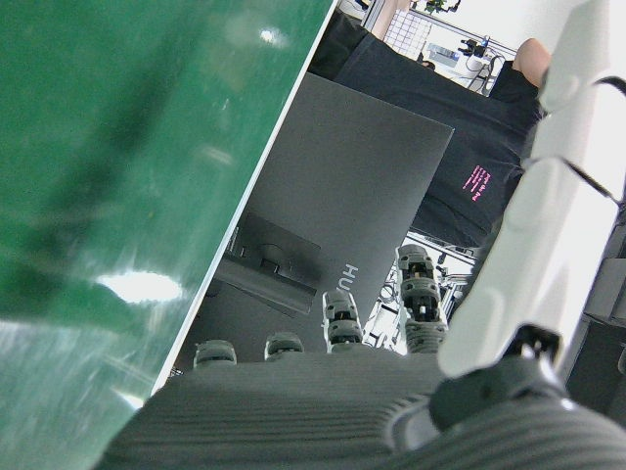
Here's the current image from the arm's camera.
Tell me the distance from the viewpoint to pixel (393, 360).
9.4 centimetres
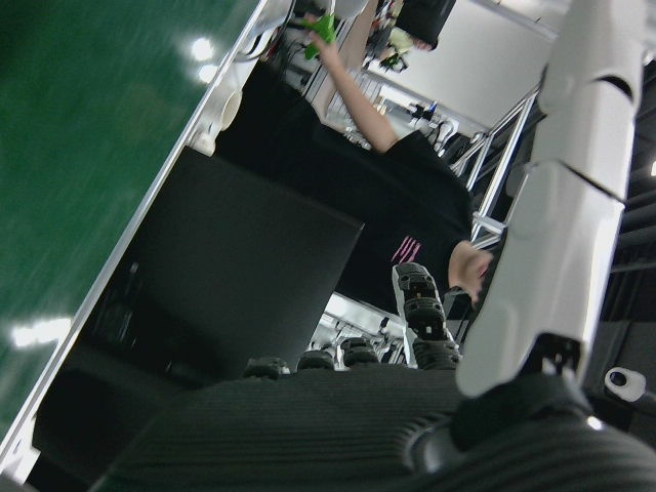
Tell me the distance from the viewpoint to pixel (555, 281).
7.3 centimetres
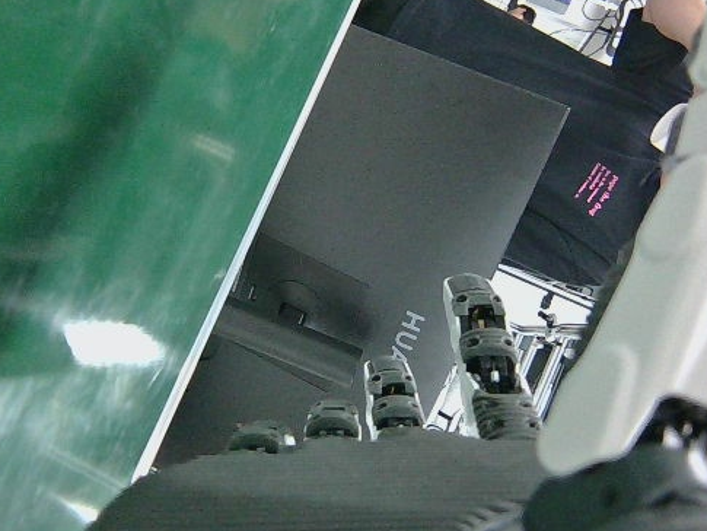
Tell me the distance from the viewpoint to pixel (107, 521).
8.2 centimetres
